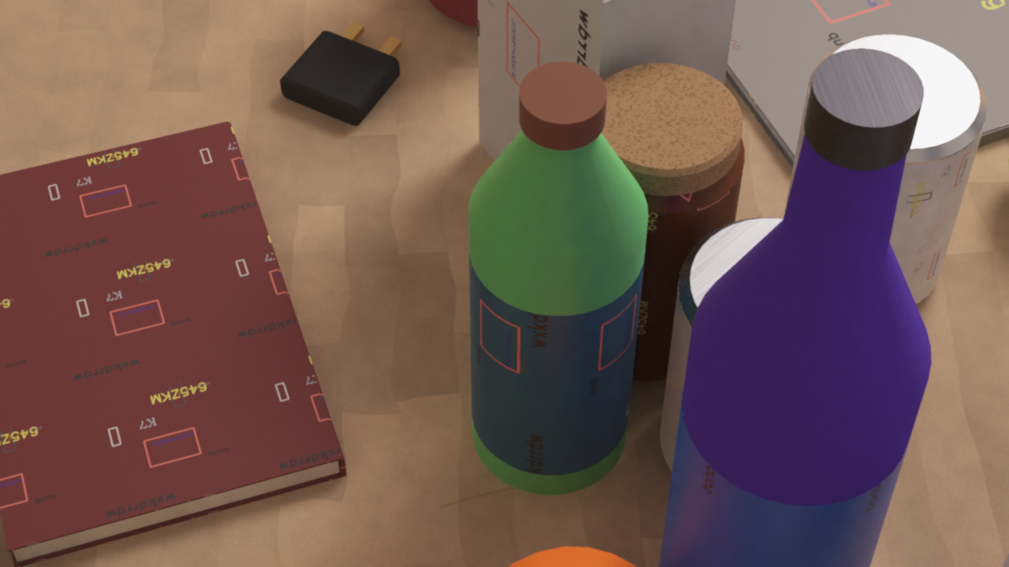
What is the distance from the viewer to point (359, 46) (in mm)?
914

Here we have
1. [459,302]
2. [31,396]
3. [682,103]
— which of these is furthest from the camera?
[459,302]

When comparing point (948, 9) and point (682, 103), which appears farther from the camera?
point (948, 9)

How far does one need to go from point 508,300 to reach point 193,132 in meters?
0.26

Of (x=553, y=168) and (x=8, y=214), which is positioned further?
(x=8, y=214)

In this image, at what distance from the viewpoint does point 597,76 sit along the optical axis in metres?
0.63

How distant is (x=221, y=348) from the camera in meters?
0.80

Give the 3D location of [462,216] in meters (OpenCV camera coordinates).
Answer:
(-0.020, -0.032, 0.864)

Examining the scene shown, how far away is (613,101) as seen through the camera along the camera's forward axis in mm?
720

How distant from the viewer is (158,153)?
0.87m

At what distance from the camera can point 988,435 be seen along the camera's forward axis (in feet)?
2.58

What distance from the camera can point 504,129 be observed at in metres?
0.86

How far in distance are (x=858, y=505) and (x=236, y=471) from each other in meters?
0.28

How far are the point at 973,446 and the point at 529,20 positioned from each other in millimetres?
262

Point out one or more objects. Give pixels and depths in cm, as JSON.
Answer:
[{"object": "plug", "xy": [342, 75], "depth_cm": 90.1}, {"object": "book", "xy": [147, 348], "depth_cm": 79.7}]

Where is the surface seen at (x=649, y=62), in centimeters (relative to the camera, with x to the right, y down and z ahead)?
(5.9, -9.0, 75.1)

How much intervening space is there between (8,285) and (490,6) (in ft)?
0.81

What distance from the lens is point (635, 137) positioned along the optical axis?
708 millimetres
